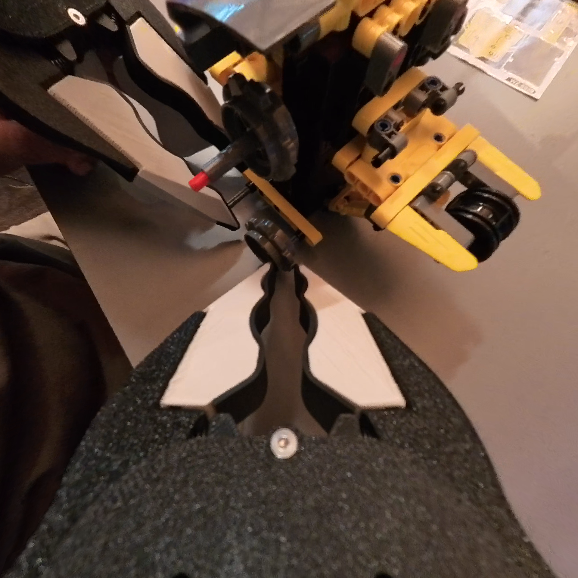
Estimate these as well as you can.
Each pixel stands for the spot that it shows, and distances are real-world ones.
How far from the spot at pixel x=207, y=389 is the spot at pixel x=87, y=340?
21.2 cm

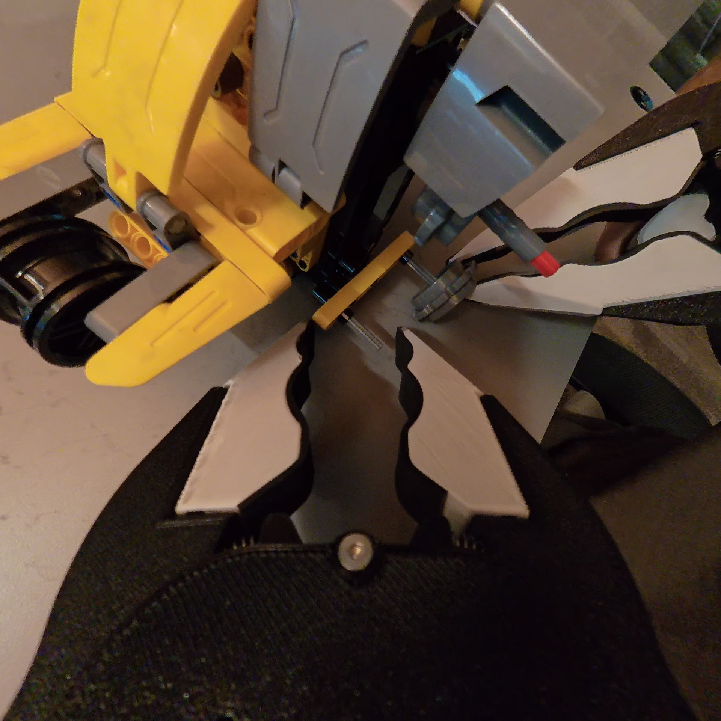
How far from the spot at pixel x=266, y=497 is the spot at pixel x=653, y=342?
182.8 cm

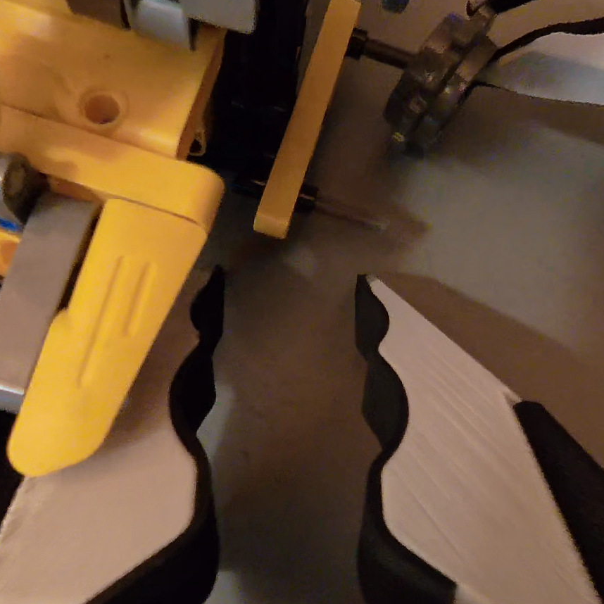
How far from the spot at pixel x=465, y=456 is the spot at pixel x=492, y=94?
14.0 cm

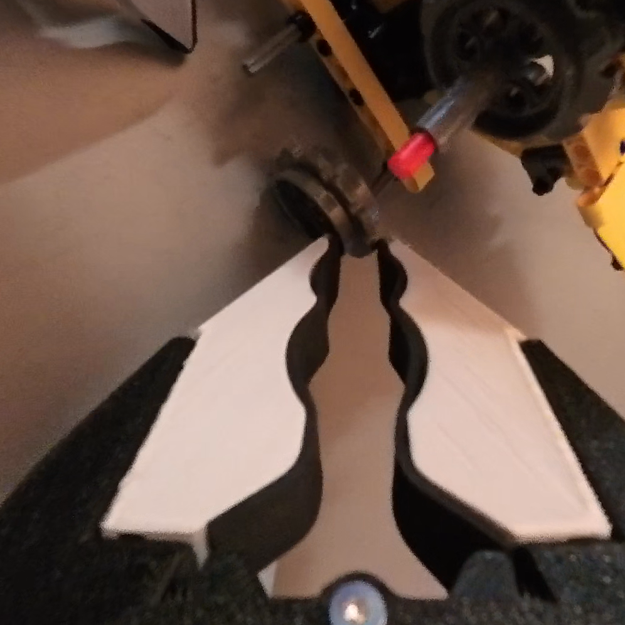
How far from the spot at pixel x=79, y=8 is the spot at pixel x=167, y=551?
13.5 cm

